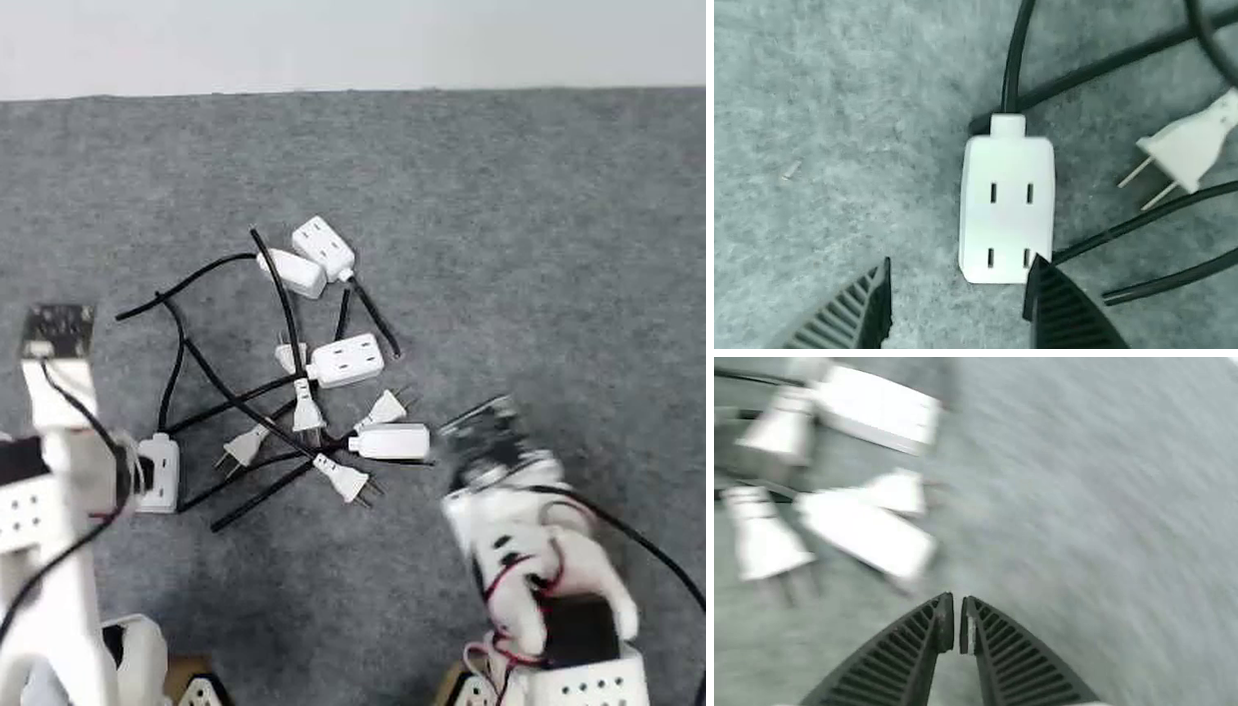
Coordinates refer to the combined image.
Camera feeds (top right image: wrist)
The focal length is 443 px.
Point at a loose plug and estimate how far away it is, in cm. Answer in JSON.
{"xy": [1186, 150], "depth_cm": 14.9}
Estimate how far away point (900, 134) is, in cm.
16.2
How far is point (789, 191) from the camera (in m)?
0.166
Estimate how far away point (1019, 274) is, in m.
0.146
